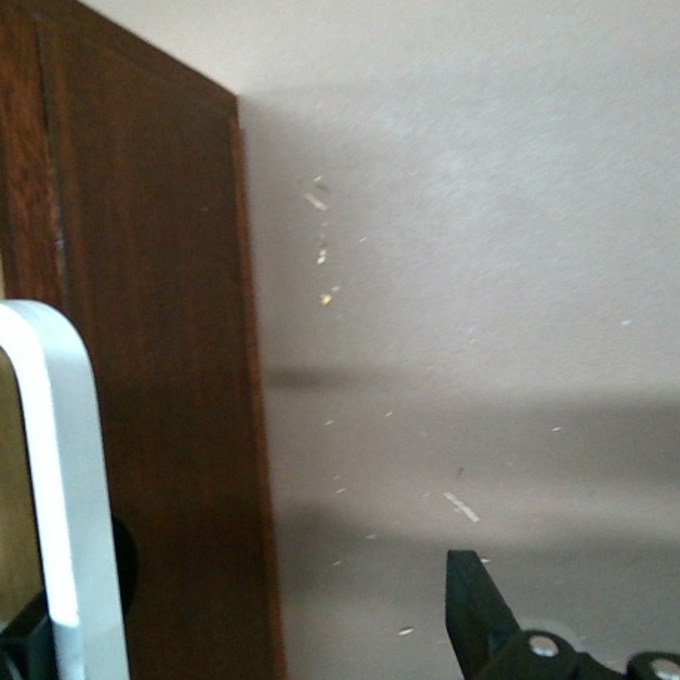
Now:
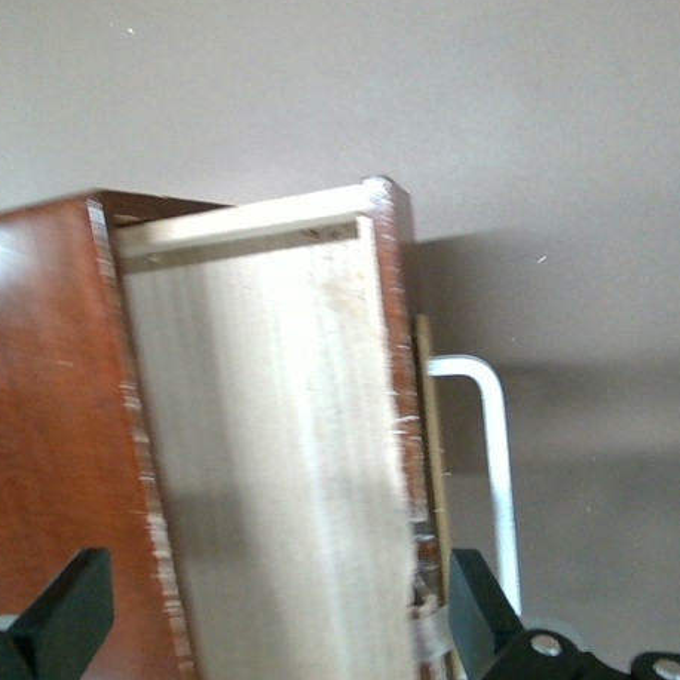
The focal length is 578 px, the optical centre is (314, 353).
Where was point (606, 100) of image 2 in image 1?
out of view
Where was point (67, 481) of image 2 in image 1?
out of view
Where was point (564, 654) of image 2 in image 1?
on the gripper
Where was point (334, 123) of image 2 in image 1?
out of view
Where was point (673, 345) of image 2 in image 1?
out of view
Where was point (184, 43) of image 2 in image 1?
out of view
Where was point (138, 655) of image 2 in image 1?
out of view
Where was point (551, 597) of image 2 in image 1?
out of view
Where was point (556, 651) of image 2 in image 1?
on the gripper
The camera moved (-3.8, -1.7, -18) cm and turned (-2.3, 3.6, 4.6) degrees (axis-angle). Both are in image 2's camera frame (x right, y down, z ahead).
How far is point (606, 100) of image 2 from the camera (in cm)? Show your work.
In image 1: out of view, so can't triangulate
Depth by eye: about 34.7 cm
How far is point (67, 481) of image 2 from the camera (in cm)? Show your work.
In image 1: out of view, so can't triangulate
Depth by eye: about 26.7 cm
